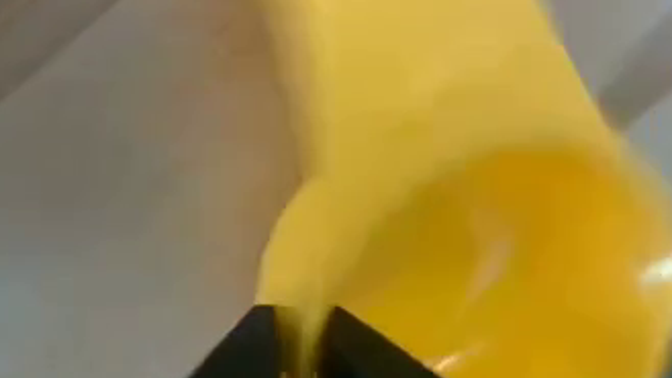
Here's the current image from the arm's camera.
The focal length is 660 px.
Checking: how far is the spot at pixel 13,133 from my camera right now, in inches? 3.7 in
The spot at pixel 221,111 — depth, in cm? 11.4 cm
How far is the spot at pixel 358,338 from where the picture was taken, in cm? 9.2 cm
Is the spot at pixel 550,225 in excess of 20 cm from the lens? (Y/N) N
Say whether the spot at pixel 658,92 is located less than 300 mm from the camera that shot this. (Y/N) Y
